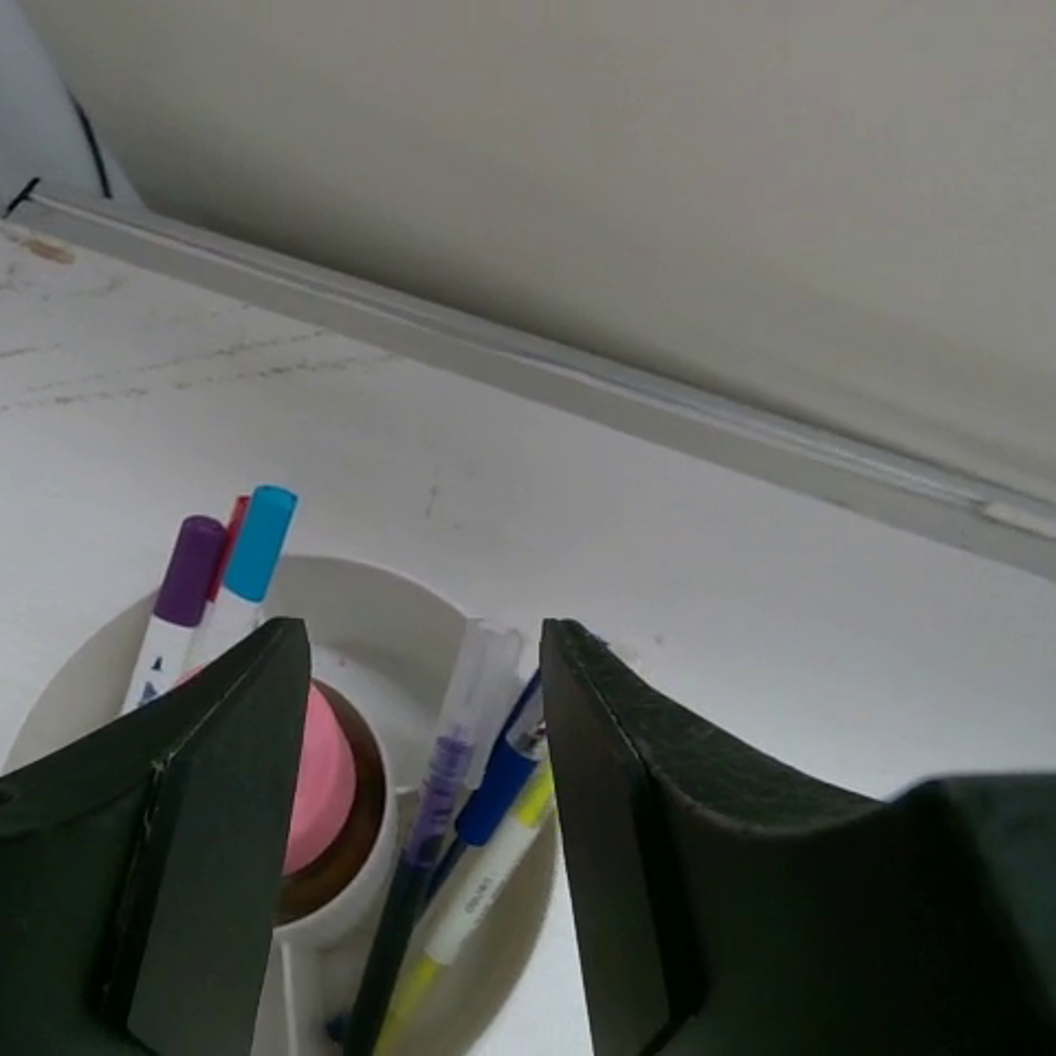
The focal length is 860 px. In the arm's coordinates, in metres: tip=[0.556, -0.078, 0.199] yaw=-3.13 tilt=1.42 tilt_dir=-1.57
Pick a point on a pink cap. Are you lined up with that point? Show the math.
Pink cap: at (331, 773)
Spot straight below the gripper: (423, 763)
Offset right in the image ≈ -0.018 m
Offset up in the image ≈ -0.015 m
Image right, in the arm's axes = (cos(yaw), sin(yaw)) = (cos(-3.13), sin(-3.13)) = (-1.000, -0.012)
Image up, in the arm's axes = (-sin(yaw), cos(yaw)) = (0.012, -1.000)
Move = offset right × image right + offset up × image up = -0.018 × (-1.000, -0.012) + (-0.015) × (0.012, -1.000) = (0.018, 0.015) m
Goal = tip + move = (0.556, -0.078) + (0.018, 0.015) = (0.574, -0.063) m
Distance to move = √(0.018² + 0.015²) = 0.023 m
Lined up (within 0.02 m)? 0.023 ≥ 0.02, so no
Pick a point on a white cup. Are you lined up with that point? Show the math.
White cup: at (383, 590)
Spot straight below the gripper: (423, 763)
Offset right in the image ≈ -0.012 m
Offset up in the image ≈ 0.054 m
Image right, in the arm's axes = (cos(yaw), sin(yaw)) = (cos(-3.13), sin(-3.13)) = (-1.000, -0.012)
Image up, in the arm's axes = (-sin(yaw), cos(yaw)) = (0.012, -1.000)
Move = offset right × image right + offset up × image up = -0.012 × (-1.000, -0.012) + 0.054 × (0.012, -1.000) = (0.013, -0.054) m
Goal = tip + move = (0.556, -0.078) + (0.013, -0.054) = (0.569, -0.132) m
Distance to move = √(0.013² + (-0.054)²) = 0.056 m
Lined up (within 0.02 m)? 0.056 ≥ 0.02, so no
